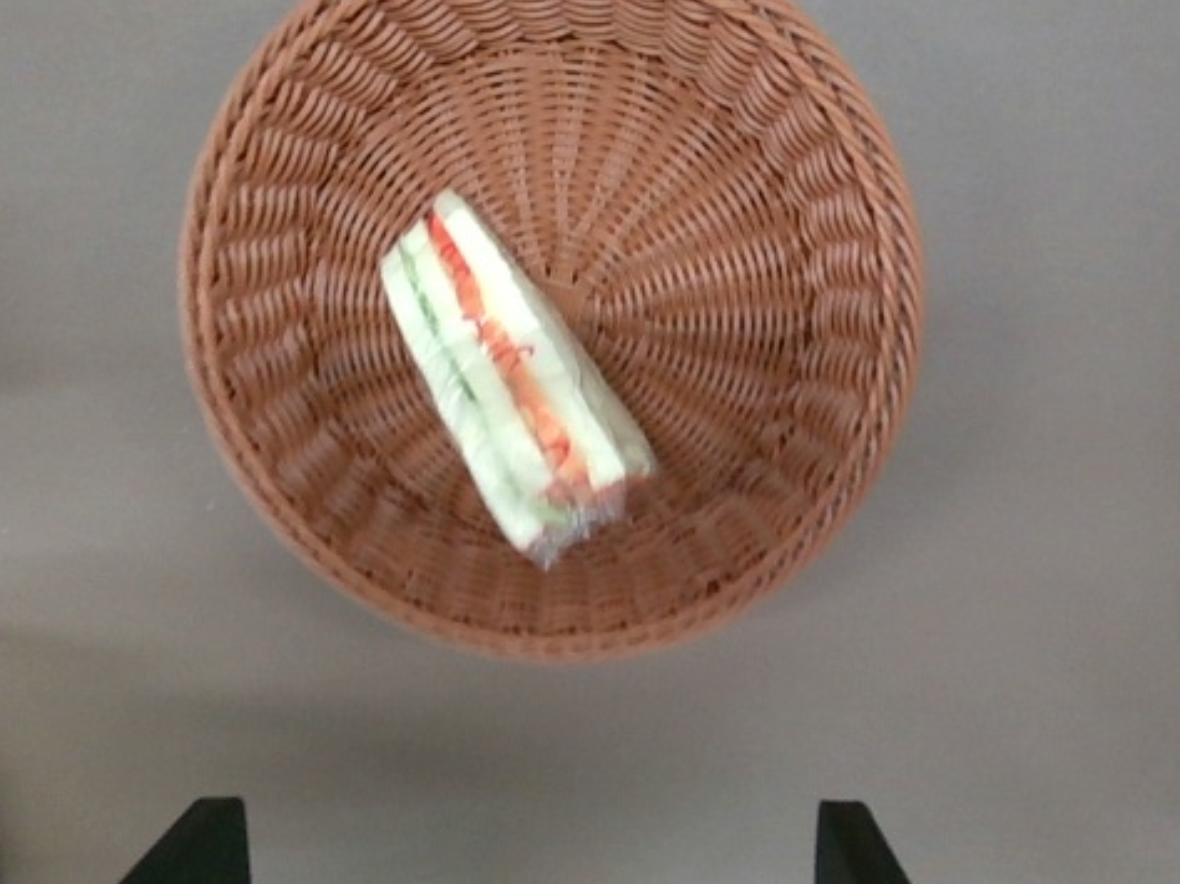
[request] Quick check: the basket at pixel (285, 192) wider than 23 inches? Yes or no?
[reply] no
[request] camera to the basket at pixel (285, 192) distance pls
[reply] Close to 39.1 centimeters.
